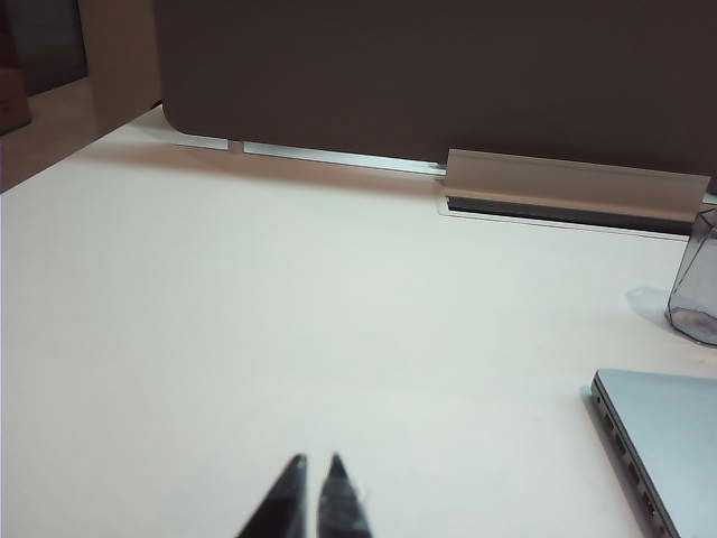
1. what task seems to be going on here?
no clear task is going on, as the gripper is just over the desk and isn't holding anything.
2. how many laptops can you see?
just one
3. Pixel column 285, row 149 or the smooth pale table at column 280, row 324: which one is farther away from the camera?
Of pixel column 285, row 149 and the smooth pale table at column 280, row 324, the more distant from the viewpoint is pixel column 285, row 149.
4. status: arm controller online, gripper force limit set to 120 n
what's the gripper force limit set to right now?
the gripper force limit is set to 120 n.
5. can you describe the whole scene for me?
a mostly empty white desk fills the view, with a dark panel running along its back edge. on the right there's part of a closed silver laptop and a clear glass, and two dark gripper tips poke in at the bottom.
